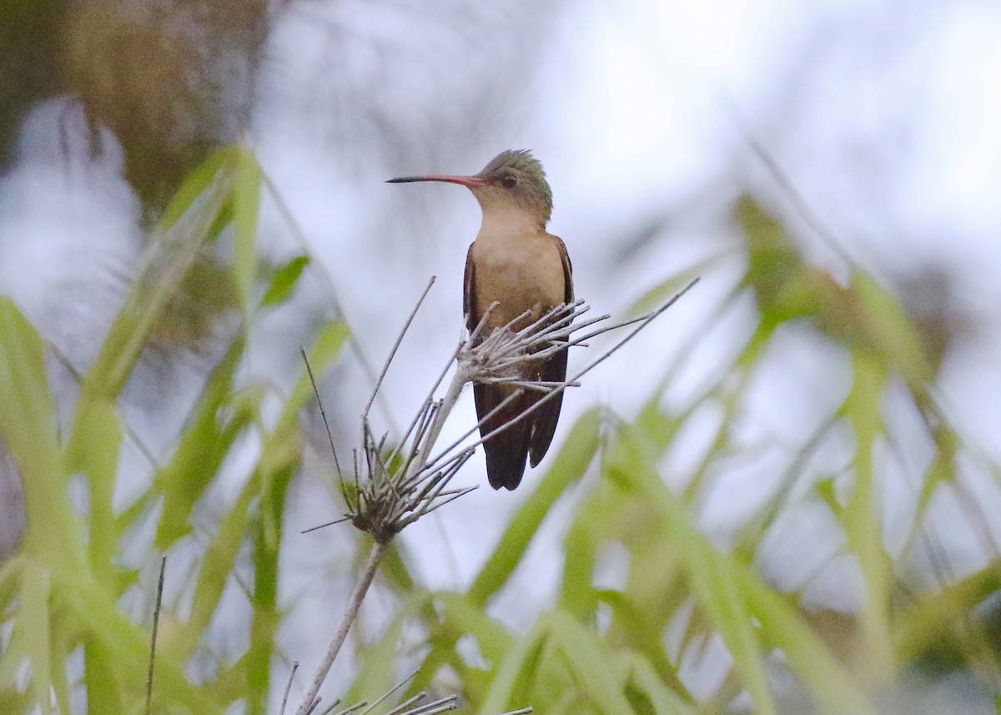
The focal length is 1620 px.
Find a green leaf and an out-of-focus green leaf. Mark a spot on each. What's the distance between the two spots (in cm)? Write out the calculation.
Green leaf: at (203, 448), depth: about 49.3 cm
Out-of-focus green leaf: at (870, 511), depth: about 52.7 cm
Offset across the image: about 21.2 cm
Depth offset = 52.7 - 49.3 = 3.4 cm
Straight-line distance = sqrt(offset across the image^2 + depth offset^2) = sqrt(21.2^2 + 3.4^2) = 21.5 cm
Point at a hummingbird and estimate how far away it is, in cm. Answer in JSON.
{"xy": [516, 291], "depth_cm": 39.4}
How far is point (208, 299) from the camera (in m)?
0.618
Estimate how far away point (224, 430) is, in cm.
50.4
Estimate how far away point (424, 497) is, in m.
0.324
